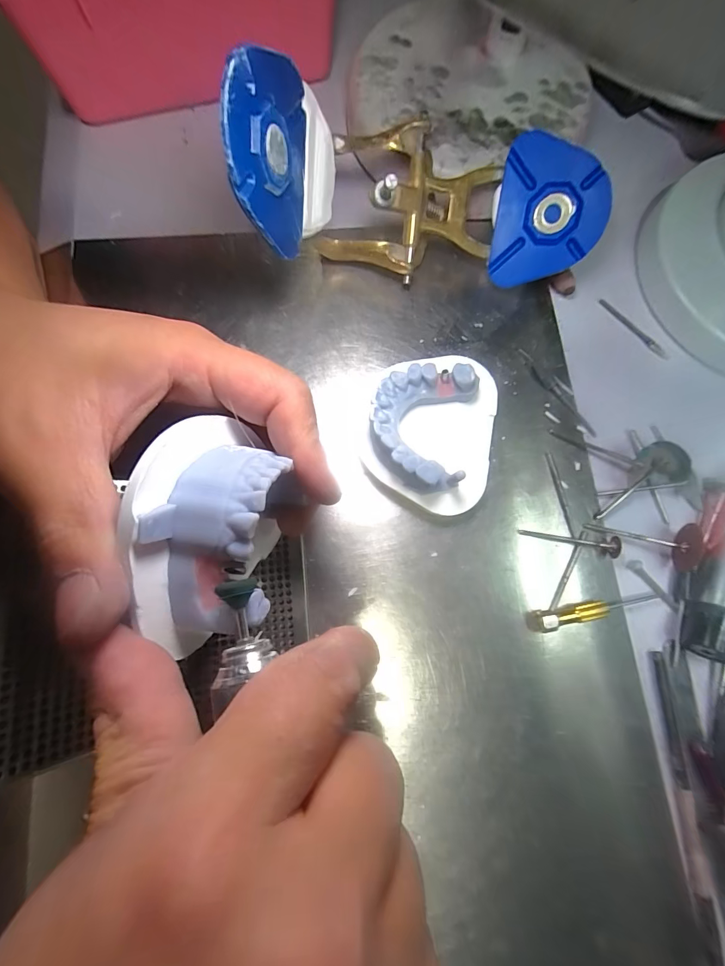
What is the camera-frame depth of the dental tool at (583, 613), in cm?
18.4
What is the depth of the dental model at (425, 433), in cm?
18.8
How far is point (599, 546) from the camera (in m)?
0.19
